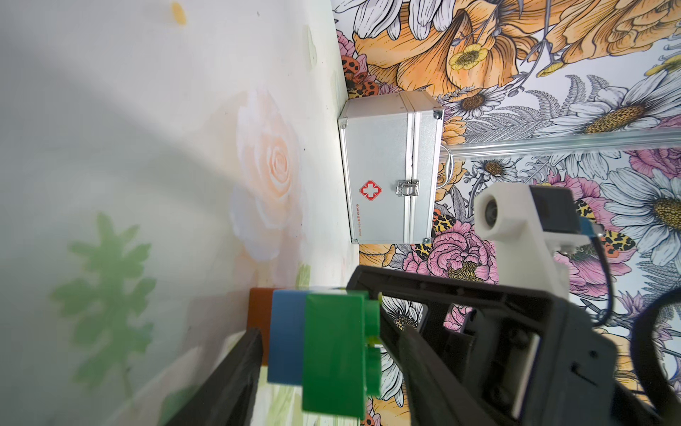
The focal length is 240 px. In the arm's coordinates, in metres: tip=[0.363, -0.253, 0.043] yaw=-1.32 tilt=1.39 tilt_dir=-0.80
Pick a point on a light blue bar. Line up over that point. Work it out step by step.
Light blue bar: at (287, 338)
Going straight down, the gripper lands at: (333, 341)
Gap right in the image ≈ -0.015 m
Gap up in the image ≈ 0.007 m
Image right, in the arm's axes = (cos(yaw), sin(yaw)) = (cos(-1.32), sin(-1.32)) = (0.248, -0.969)
Image up, in the arm's axes = (-sin(yaw), cos(yaw)) = (0.969, 0.248)
Move = gap right × image right + gap up × image up = -0.015 × (0.248, -0.969) + 0.007 × (0.969, 0.248) = (0.003, 0.016) m
Goal = tip + move = (0.363, -0.253) + (0.003, 0.016) = (0.366, -0.237) m
Length of the move = √(0.003² + 0.016²) = 0.016 m
Lined up before the move (within 0.02 m)? 0.016 < 0.02, so yes
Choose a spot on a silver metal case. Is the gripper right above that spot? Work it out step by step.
Silver metal case: at (387, 169)
Going straight down, the gripper lands at: (333, 341)
Gap right in the image ≈ 0.329 m
Gap up in the image ≈ 0.124 m
Image right, in the arm's axes = (cos(yaw), sin(yaw)) = (cos(-1.32), sin(-1.32)) = (0.248, -0.969)
Image up, in the arm's axes = (-sin(yaw), cos(yaw)) = (0.969, 0.248)
Move = gap right × image right + gap up × image up = 0.329 × (0.248, -0.969) + 0.124 × (0.969, 0.248) = (0.202, -0.288) m
Goal = tip + move = (0.363, -0.253) + (0.202, -0.288) = (0.565, -0.541) m
Length of the move = √(0.202² + (-0.288)²) = 0.352 m
Lined up (within 0.02 m)? 0.352 ≥ 0.02, so no
